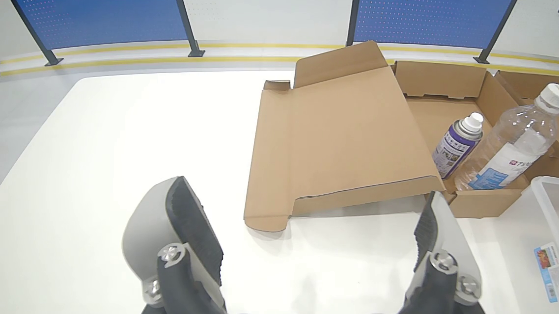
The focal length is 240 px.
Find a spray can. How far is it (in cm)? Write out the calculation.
Location: (463, 134)
Endpoints: (445, 133), (469, 152)
Span in the image = √((469 − 445)² + (152 − 133)²) = 31 px
Physical span ≈ 4.4 cm
Depth = focal length × physical span ÷ span in the image = 240 × 4.4 ÷ 31 = 34.1 cm
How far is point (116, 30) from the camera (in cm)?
199.3
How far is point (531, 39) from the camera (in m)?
2.170
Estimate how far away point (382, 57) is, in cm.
46.0
